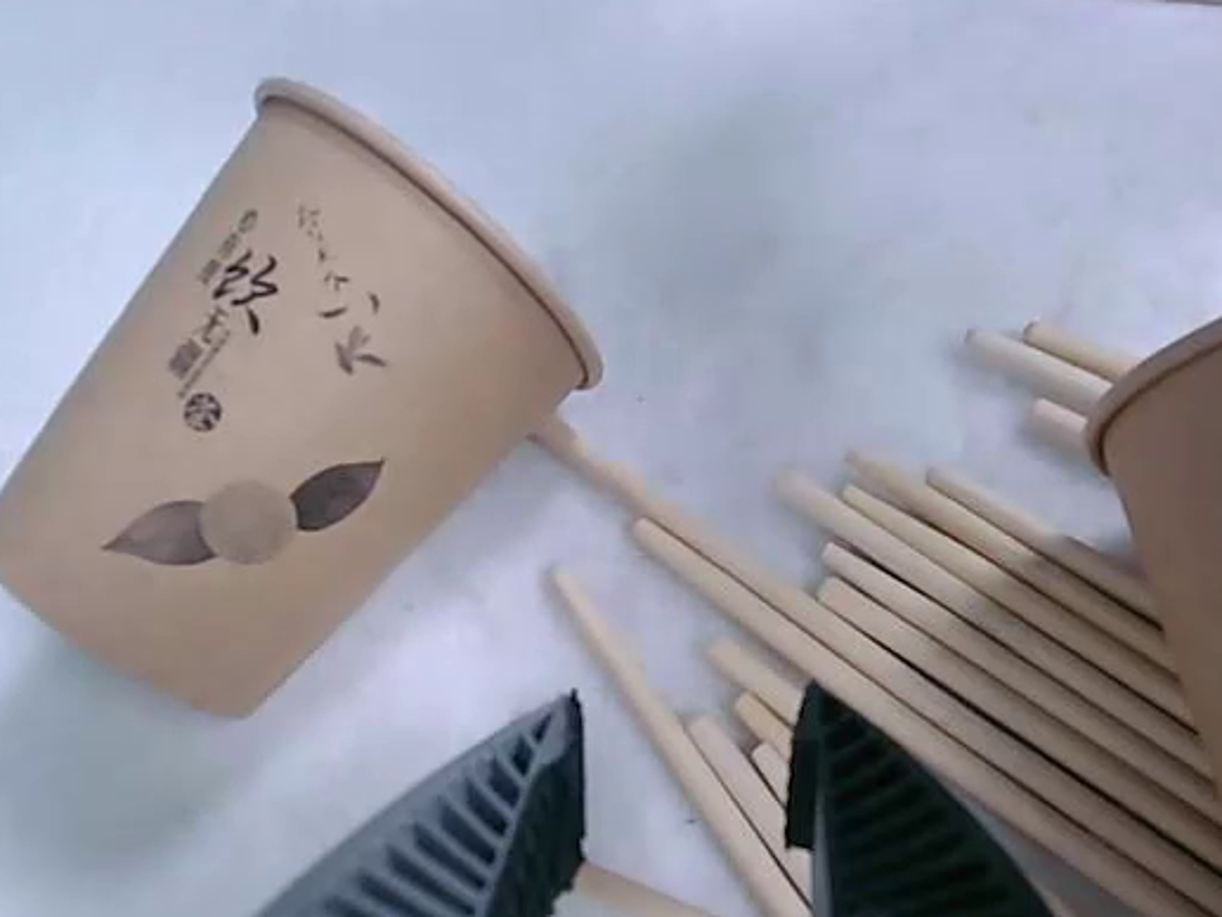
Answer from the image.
longest dimension the tan paper cup at (339, 348)
[millimetres] Format: JSON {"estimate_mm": 77}
Find the distance between the tan paper cup at (339, 348) and the camera. [millimetres] Format: JSON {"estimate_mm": 141}
Is the tan paper cup at (339, 348) small enough across to fit a 31 mm opening? Format: JSON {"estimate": false}
